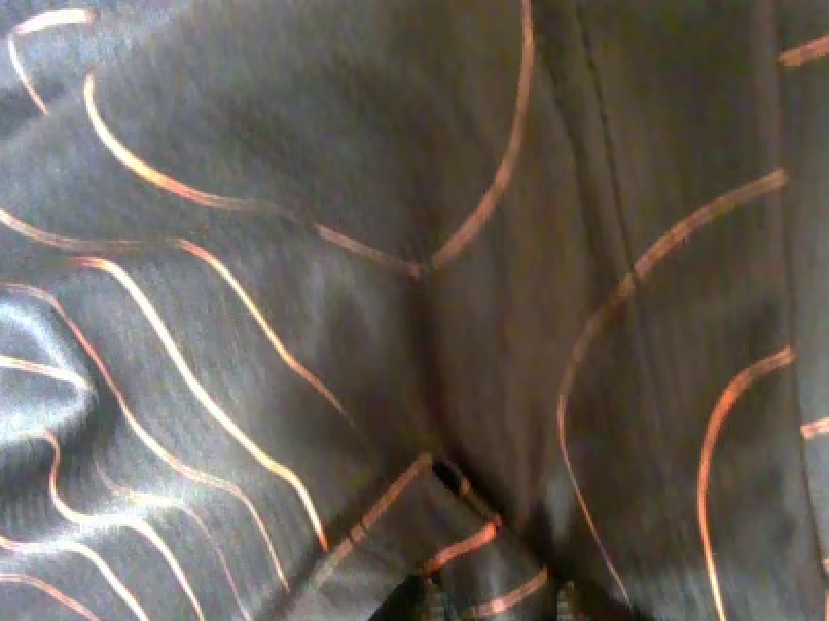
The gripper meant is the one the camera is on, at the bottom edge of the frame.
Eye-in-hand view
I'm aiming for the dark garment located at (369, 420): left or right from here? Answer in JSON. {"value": "left"}
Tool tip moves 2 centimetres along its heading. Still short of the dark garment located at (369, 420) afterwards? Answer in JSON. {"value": false}
